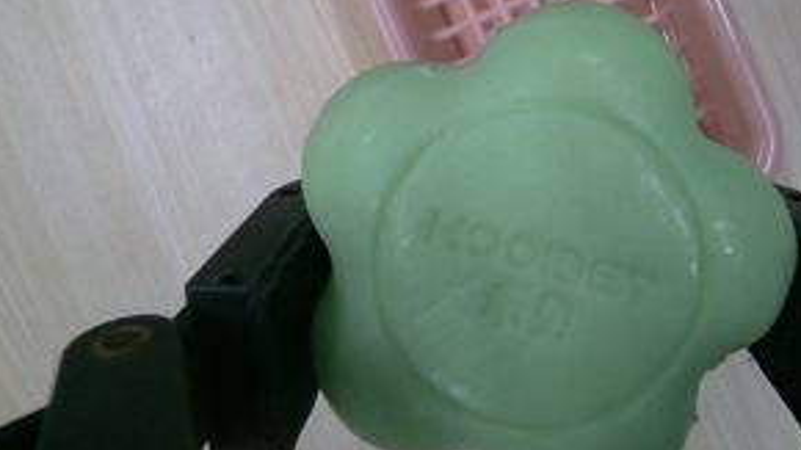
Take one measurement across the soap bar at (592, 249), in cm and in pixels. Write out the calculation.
Physical span ≈ 5.5 cm
Endpoints: (330, 249), (794, 249)
Apparent span = 794 − 330 = 464 px
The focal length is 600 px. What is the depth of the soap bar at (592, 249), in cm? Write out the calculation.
Distance from the camera = focal length × physical span ÷ apparent span = 600 × 5.5 ÷ 464 = 7.1 cm
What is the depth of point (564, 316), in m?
0.068
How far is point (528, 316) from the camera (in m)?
0.069
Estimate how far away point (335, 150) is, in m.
0.071
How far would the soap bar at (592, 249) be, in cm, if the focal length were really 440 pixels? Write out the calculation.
Distance from the camera = focal length × physical span ÷ apparent span = 440 × 5.5 ÷ 464 = 5.2 cm
